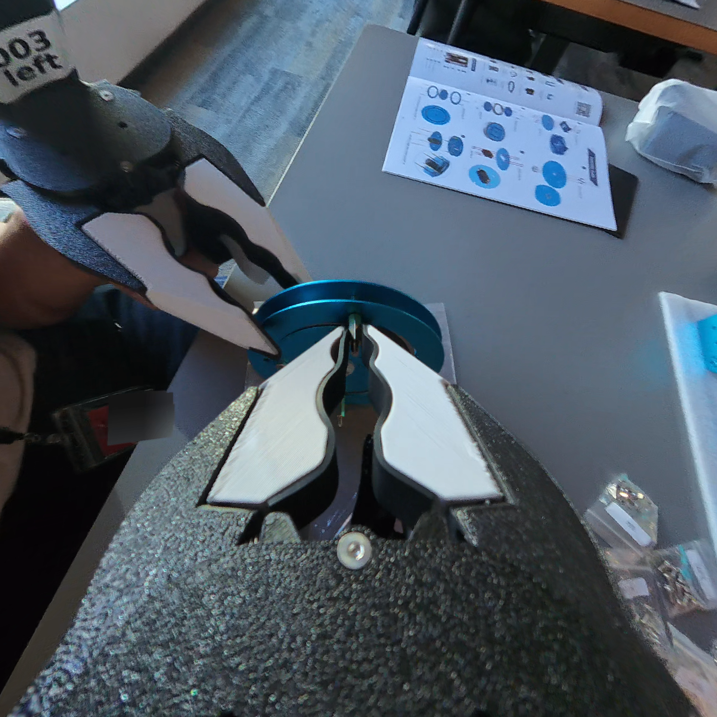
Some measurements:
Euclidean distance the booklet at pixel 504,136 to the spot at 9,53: 470mm
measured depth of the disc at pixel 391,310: 144mm
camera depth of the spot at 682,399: 282mm
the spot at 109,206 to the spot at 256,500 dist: 168mm
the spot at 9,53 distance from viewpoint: 120mm
